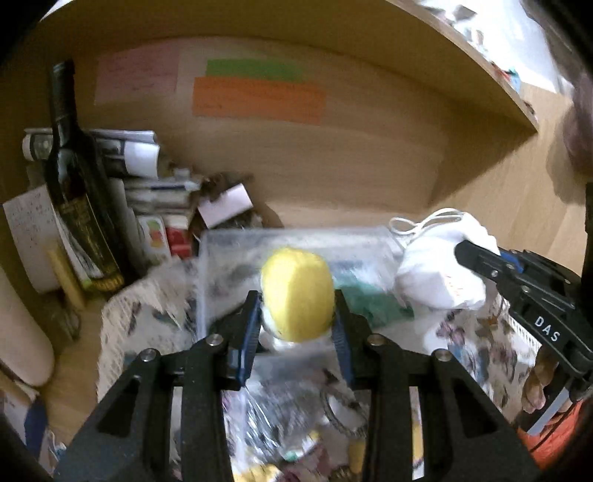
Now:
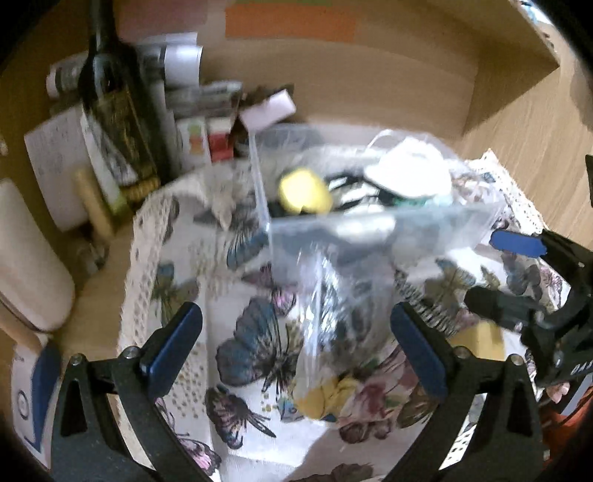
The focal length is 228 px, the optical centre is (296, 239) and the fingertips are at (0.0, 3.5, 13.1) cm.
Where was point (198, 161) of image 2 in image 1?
[159, 252]
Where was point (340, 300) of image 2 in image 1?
[260, 421]
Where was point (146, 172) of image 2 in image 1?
[110, 270]
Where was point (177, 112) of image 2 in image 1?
[137, 208]
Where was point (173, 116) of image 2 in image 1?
[133, 212]
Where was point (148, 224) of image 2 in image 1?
[114, 315]
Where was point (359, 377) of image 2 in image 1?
[280, 465]
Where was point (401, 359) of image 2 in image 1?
[316, 455]
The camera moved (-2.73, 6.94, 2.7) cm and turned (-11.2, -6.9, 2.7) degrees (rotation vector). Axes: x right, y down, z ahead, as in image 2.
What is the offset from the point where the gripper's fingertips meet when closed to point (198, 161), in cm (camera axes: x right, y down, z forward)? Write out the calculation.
Same point in image 1: (159, 252)
Lens distortion: too large to triangulate
Depth ≈ 25.7 cm
Right of the camera ≈ -12.3 cm
Down from the camera ≈ -9.9 cm
From the fingertips = (right, down, depth) - fingertips = (-12.3, -9.9, 25.7) - (0.0, 3.5, 13.1) = (-12.3, -13.4, 12.6) cm
Between the fingers? no
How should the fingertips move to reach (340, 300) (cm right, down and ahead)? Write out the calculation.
Same point in image 1: (260, 421)
Lens distortion: too large to triangulate
Depth ≈ 11.5 cm
Right of the camera = (x - centre x) · depth / focal length = (340 - 296) · 11.5 / 228 = 2.2 cm
Down from the camera = (y - centre y) · depth / focal length = (300 - 239) · 11.5 / 228 = 3.1 cm
From the fingertips = (right, down, depth) - fingertips = (2.2, 3.1, 11.5) - (0.0, 3.5, 13.1) = (2.2, -0.4, -1.6) cm
Between the fingers? maybe
